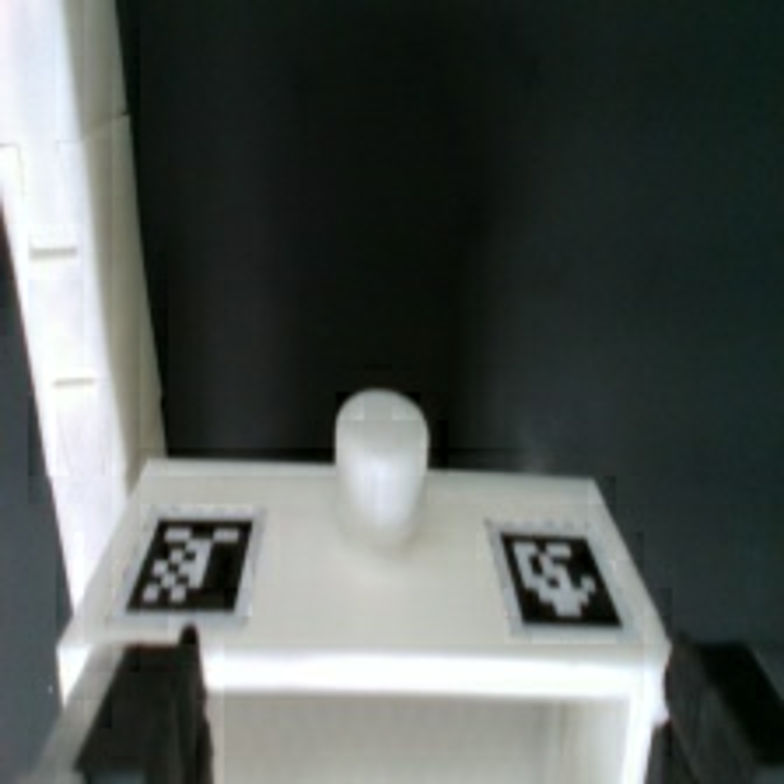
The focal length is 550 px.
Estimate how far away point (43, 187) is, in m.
0.136
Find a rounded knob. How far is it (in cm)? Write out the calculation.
Location: (383, 439)
Endpoints: (337, 469), (425, 469)
Size in the image = 425 - 337 = 88 px
Physical size: about 1.7 cm
Distance from the camera = focal length * physical size / size in the image = 550 * 1.7 / 88 = 10.6 cm
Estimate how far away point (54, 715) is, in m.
0.204
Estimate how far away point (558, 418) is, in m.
0.190
